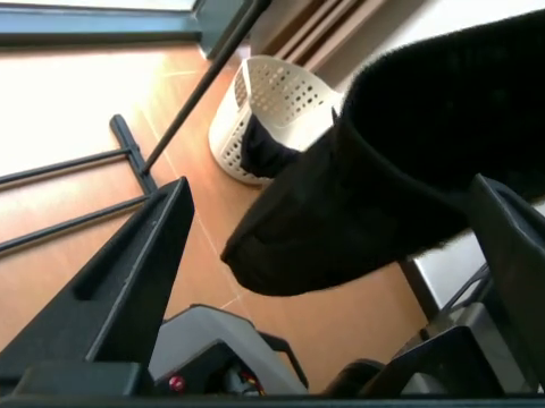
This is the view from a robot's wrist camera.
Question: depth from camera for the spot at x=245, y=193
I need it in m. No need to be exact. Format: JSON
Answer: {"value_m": 1.31}

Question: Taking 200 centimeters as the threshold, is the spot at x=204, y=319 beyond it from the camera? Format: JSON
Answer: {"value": false}

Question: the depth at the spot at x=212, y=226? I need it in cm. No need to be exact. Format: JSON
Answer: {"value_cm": 120}

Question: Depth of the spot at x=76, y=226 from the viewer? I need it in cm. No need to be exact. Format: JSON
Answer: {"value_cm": 99}

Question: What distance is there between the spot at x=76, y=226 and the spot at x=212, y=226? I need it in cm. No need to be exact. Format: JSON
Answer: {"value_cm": 38}

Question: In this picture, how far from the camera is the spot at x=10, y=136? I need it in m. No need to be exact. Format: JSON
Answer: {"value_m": 0.98}

